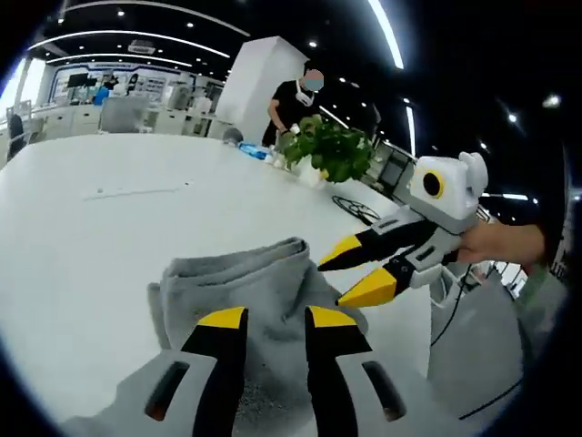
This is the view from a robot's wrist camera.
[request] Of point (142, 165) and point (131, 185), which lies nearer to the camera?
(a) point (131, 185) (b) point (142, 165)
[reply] (a)
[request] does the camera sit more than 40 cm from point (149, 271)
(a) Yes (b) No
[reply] (b)
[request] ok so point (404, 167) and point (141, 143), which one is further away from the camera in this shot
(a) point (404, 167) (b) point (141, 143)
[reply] (a)
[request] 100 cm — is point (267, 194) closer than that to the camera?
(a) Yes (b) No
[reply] (a)
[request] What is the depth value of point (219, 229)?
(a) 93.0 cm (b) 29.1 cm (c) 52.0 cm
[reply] (b)
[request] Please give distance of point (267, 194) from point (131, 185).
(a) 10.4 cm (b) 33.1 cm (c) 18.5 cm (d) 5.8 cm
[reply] (b)
